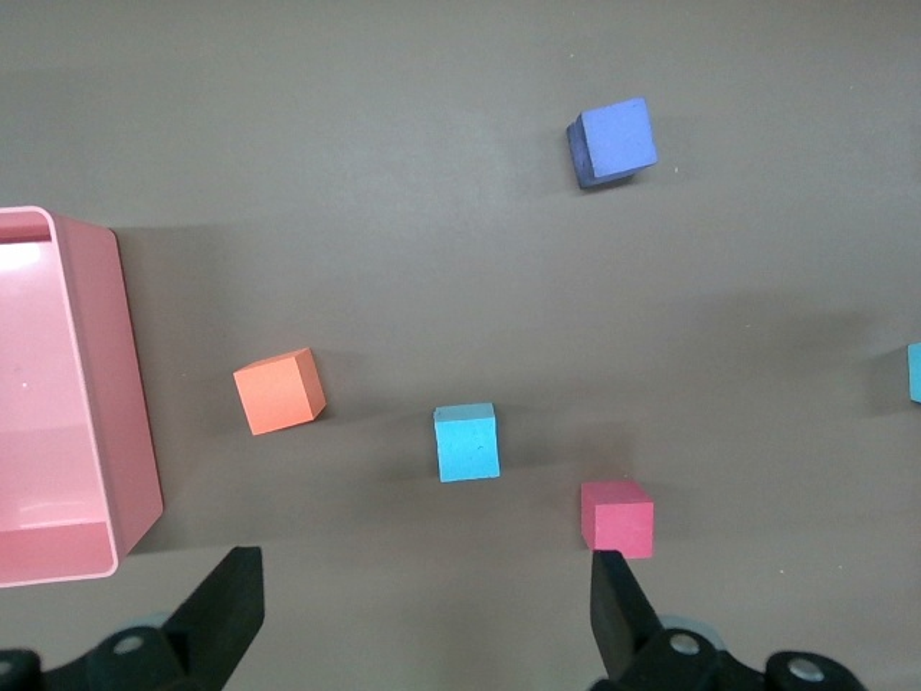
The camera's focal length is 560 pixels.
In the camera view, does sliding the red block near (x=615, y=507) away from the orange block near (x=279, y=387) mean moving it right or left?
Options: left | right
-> right
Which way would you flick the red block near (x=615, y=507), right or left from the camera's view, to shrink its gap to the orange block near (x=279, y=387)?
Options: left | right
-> left
